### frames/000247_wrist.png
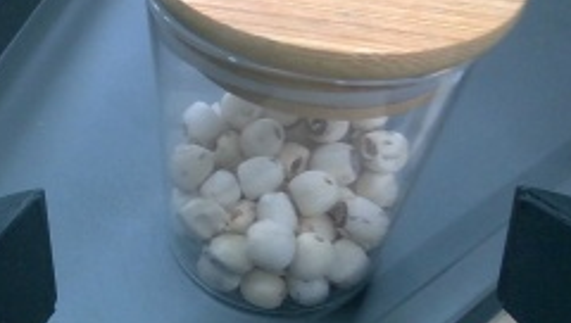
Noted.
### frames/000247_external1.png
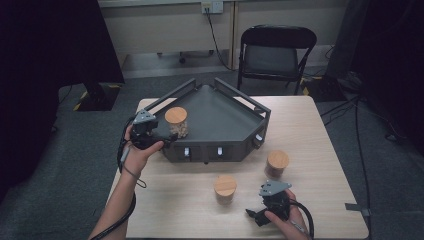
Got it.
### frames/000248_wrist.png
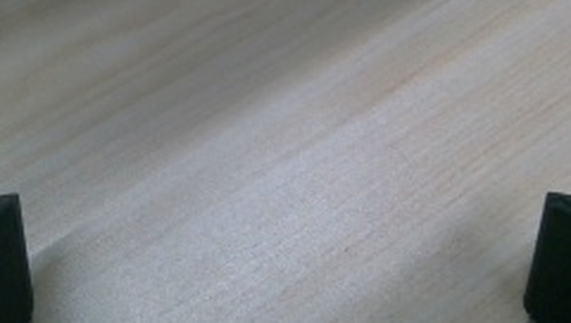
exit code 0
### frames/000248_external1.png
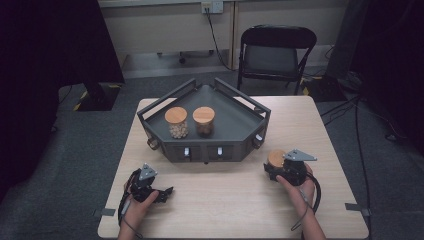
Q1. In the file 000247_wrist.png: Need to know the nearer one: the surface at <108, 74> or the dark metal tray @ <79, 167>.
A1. Out of the surface at <108, 74> and the dark metal tray @ <79, 167>, closest to the camera is the dark metal tray @ <79, 167>.

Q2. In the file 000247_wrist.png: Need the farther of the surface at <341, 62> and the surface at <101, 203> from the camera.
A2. Of the surface at <341, 62> and the surface at <101, 203>, the camera is farther from the surface at <101, 203>.

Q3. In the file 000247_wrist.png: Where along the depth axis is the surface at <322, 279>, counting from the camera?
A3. The camera sees the surface at <322, 279> at a depth of 0.133 m.

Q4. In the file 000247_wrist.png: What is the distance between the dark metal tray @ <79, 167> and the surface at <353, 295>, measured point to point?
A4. The straight-line distance between the dark metal tray @ <79, 167> and the surface at <353, 295> is 0.099 m.

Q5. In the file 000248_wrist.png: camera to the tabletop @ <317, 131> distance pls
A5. The z-distance from the camera to the tabletop @ <317, 131> is 0.150 m.

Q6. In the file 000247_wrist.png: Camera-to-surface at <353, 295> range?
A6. Relative to the camera, the surface at <353, 295> sits at a depth of 0.148 m.

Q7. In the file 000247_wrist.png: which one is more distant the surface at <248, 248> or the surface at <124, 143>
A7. Of the surface at <248, 248> and the surface at <124, 143>, the one sitting further away is the surface at <124, 143>.

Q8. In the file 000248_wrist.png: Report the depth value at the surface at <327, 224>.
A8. The surface at <327, 224> is at a depth of 0.136 m.

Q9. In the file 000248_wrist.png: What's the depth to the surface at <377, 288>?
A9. Along the camera's viewing axis, the surface at <377, 288> is 0.128 m out.

